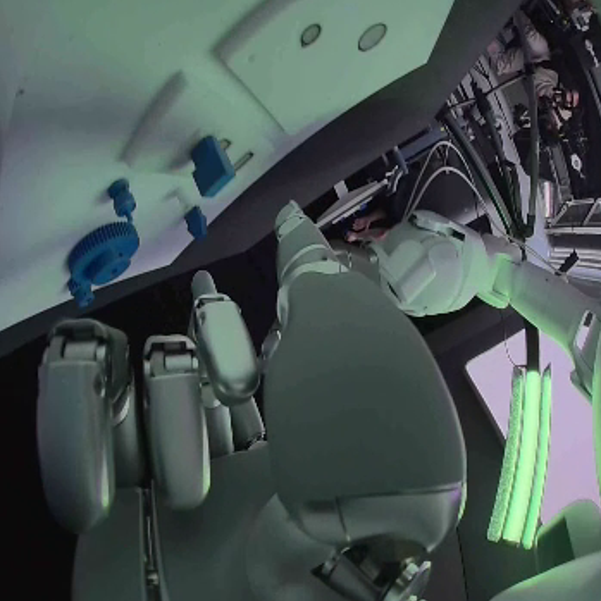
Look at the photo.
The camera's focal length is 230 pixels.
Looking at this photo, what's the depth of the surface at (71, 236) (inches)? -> 4.0 inches
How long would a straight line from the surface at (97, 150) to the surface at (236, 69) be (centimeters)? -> 7.4 centimeters
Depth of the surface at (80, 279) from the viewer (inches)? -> 5.1 inches
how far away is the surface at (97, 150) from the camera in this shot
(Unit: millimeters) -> 74 millimeters
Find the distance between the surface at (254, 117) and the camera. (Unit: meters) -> 0.139 meters
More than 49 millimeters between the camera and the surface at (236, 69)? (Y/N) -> Y
